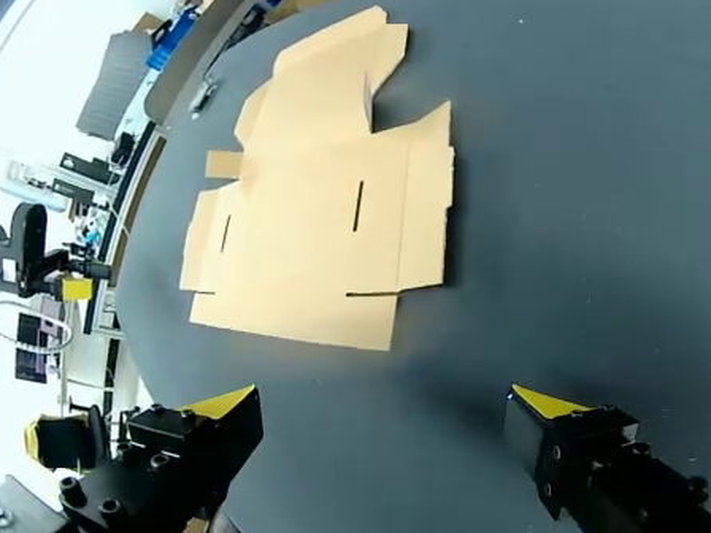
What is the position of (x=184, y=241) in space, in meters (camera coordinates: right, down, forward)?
(-0.254, -0.038, 0.451)

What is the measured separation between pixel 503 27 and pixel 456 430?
0.33 metres

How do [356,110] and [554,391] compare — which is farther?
[356,110]

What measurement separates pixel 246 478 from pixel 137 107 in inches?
106.10

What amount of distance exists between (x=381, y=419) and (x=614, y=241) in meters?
0.18

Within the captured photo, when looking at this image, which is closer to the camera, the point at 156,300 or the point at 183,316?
the point at 183,316

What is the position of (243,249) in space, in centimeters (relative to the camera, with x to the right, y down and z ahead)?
(-11.9, -1.8, 34.2)

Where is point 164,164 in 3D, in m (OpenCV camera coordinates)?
(-0.445, -0.236, 0.657)

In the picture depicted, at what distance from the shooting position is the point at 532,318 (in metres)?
0.17

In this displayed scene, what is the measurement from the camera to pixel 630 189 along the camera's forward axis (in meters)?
0.14

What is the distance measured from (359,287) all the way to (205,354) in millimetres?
220

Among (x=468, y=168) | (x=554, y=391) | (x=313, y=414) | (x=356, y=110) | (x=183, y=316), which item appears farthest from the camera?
(x=183, y=316)

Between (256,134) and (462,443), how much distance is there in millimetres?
407

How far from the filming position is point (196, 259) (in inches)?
15.77

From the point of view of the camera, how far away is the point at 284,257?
0.30 m

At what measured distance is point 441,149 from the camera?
226mm

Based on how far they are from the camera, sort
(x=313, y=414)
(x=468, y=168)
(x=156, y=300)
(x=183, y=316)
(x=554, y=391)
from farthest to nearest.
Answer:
(x=156, y=300)
(x=183, y=316)
(x=313, y=414)
(x=468, y=168)
(x=554, y=391)

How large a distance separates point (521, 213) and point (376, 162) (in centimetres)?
12.5

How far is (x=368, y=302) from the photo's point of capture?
0.760 ft

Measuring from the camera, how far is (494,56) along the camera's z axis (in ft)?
0.73

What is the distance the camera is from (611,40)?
0.525 feet

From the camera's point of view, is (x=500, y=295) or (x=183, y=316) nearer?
(x=500, y=295)

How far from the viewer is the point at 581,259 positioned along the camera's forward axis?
0.510 feet
